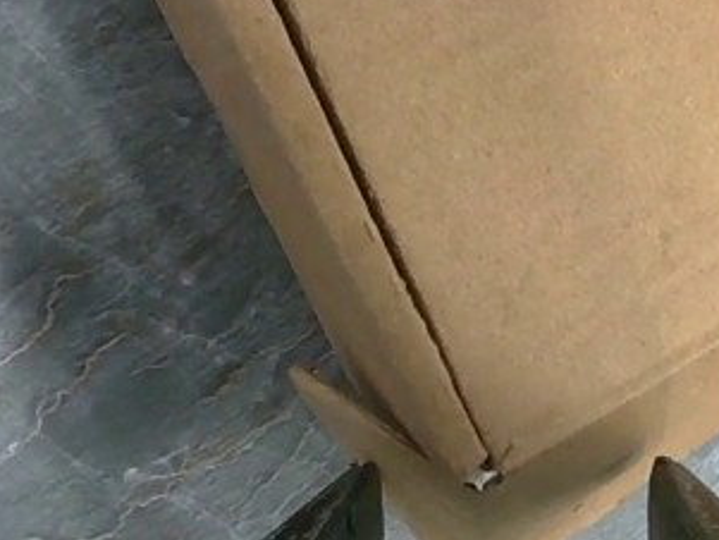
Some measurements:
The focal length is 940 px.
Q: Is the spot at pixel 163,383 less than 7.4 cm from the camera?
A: no
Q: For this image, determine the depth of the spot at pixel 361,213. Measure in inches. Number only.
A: 4.2
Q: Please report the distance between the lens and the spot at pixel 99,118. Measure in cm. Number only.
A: 14.7
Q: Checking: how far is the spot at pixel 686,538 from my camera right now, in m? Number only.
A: 0.107
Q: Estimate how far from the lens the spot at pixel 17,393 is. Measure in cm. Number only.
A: 14.9
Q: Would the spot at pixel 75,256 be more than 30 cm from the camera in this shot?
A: no
